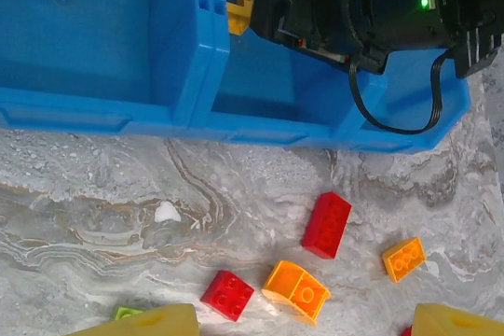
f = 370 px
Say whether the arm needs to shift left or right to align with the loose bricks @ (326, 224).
Right.
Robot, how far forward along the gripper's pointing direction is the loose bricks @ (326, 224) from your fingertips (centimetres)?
About 25.5 centimetres.
